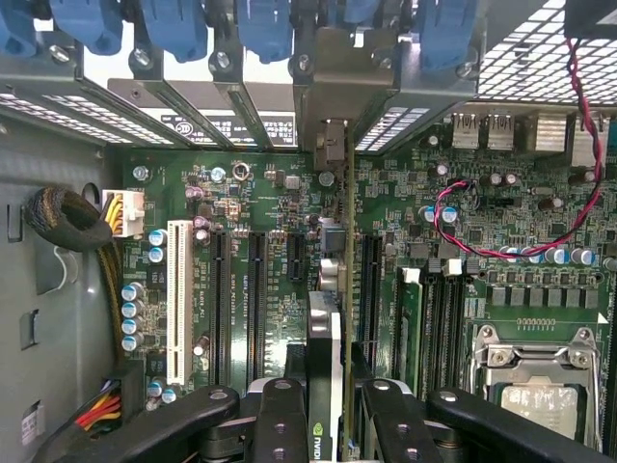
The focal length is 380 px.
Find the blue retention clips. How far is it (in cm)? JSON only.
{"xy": [259, 24], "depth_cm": 8.4}
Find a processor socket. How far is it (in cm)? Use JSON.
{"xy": [536, 372], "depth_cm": 21.0}
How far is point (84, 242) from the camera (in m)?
0.154
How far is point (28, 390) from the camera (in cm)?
15.1
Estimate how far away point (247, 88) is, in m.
0.104
